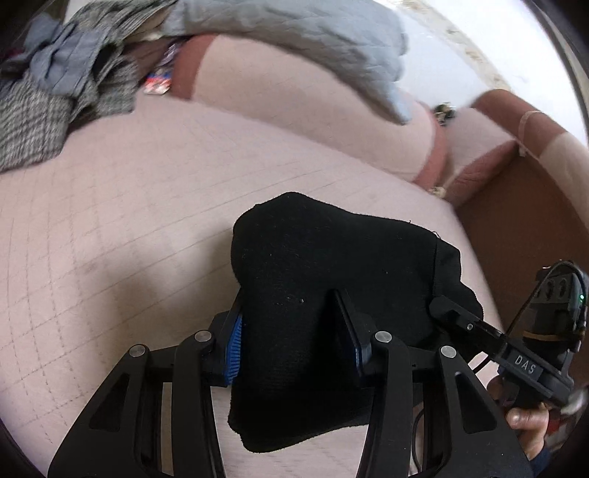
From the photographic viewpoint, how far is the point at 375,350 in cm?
7.2

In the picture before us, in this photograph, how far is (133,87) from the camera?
30.8 centimetres

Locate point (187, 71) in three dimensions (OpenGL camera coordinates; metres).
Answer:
(-0.236, 0.386, -0.374)

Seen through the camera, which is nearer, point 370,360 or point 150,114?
point 370,360

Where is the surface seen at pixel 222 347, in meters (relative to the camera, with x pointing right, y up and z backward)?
(-0.024, -0.039, -0.072)

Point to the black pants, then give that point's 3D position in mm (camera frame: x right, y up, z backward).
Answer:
[313, 264], at (12, -13, -122)

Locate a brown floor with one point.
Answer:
(522, 228)

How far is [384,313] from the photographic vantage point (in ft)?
0.430

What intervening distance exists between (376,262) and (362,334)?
72 millimetres

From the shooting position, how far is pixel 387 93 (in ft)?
1.274

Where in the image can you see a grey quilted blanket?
(313, 40)

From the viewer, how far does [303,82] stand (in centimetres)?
40.8

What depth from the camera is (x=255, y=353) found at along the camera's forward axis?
0.292 feet

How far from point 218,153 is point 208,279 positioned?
203mm

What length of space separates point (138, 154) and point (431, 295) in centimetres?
37.3

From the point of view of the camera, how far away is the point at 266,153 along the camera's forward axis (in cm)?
35.1

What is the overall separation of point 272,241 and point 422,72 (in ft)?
2.822

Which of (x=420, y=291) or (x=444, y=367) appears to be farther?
(x=420, y=291)

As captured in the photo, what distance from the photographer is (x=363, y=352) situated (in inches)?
2.79

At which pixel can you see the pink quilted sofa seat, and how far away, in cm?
(110, 228), 17.4 cm

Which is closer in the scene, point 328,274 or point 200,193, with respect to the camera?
point 328,274
